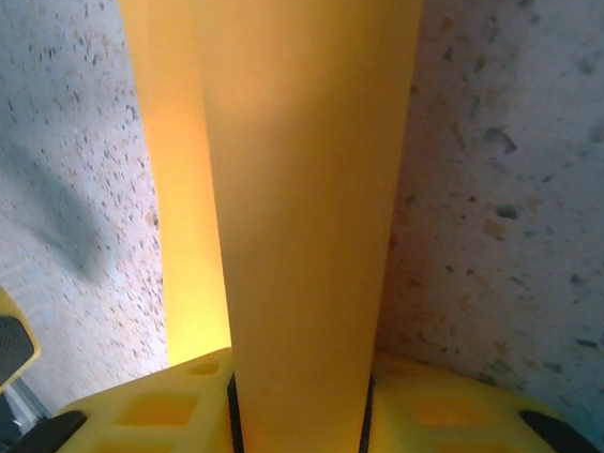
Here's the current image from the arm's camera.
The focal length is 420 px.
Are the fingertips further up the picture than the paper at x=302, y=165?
no
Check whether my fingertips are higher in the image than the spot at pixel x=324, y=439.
yes
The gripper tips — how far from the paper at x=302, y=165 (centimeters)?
roughly 5.6 cm
